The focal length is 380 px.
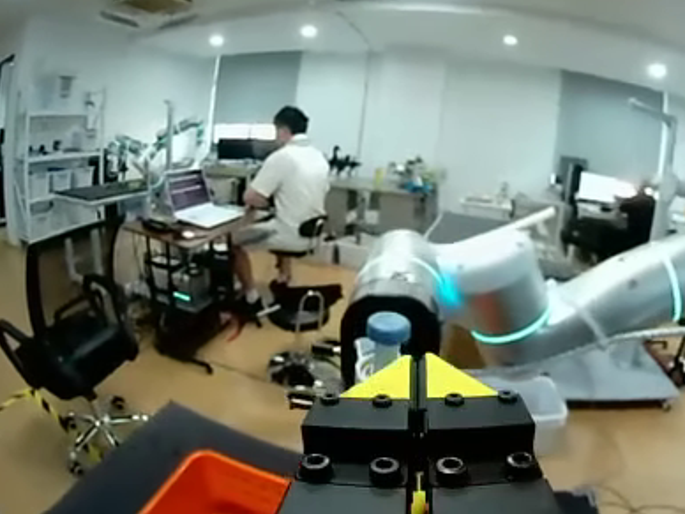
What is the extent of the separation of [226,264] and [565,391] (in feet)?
7.169

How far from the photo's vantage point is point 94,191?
2558 mm

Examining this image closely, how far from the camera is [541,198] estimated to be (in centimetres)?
439.9

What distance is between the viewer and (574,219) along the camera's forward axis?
3693mm

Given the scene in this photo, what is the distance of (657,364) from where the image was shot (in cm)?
175.5

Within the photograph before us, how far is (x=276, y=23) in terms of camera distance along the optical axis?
3622mm

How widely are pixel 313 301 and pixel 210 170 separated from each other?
383.9 cm

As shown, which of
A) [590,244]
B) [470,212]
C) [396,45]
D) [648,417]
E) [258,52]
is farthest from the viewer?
[258,52]

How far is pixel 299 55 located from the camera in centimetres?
500.3

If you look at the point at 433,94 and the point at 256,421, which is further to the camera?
the point at 433,94

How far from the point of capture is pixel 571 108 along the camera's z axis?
4.014m

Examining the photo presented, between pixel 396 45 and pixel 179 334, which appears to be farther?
pixel 396 45

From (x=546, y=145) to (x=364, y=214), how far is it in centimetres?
265.9

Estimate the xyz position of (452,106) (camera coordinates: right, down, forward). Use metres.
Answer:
(1.406, -1.965, 4.471)

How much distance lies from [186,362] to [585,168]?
16.203 feet

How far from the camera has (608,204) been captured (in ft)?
12.836

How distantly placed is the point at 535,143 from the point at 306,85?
3350 millimetres

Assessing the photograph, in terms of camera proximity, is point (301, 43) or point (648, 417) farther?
point (301, 43)

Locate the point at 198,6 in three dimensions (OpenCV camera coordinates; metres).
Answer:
(-1.723, -2.608, 3.207)

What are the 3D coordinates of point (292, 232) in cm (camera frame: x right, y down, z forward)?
(-31.6, -14.9, 233.5)

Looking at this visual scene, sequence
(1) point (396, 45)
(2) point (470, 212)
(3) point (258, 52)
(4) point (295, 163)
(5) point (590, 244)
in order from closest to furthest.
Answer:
(4) point (295, 163) < (2) point (470, 212) < (5) point (590, 244) < (1) point (396, 45) < (3) point (258, 52)

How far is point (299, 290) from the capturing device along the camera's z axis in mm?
1629

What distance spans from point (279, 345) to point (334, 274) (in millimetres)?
1256
